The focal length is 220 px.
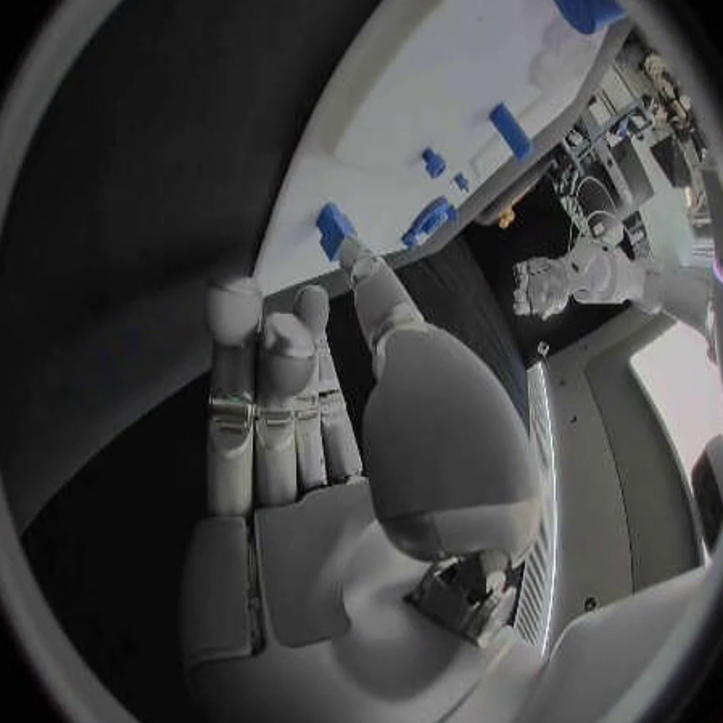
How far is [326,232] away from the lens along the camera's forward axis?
0.13 meters

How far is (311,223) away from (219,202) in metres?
0.07

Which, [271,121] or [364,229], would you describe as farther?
[364,229]

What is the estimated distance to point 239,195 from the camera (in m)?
0.08

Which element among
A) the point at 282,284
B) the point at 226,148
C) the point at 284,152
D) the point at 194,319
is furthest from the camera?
the point at 282,284

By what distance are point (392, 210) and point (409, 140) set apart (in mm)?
100

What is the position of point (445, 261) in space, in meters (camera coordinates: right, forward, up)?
(0.682, 1.627, 0.652)

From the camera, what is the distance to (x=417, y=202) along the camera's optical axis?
21.8cm

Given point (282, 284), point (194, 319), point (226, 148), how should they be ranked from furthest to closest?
1. point (282, 284)
2. point (194, 319)
3. point (226, 148)

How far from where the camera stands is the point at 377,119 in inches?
2.89

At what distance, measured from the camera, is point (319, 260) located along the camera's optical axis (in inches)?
7.42

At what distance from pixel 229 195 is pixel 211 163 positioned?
0.02 m

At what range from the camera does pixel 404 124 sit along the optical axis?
84mm

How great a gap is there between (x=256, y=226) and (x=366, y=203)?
8.9 cm

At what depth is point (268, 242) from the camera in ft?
0.40

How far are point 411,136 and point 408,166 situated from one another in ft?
0.10

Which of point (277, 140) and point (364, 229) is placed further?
point (364, 229)

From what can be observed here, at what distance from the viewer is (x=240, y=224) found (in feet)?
0.33

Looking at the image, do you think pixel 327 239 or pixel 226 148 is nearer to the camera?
pixel 226 148

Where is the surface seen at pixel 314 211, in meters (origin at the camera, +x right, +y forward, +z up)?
(-0.030, 0.126, 0.077)

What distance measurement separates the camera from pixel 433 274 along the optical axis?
4.613 feet

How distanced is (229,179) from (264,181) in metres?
0.02

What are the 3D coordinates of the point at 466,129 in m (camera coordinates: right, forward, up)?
(0.080, 0.117, 0.142)
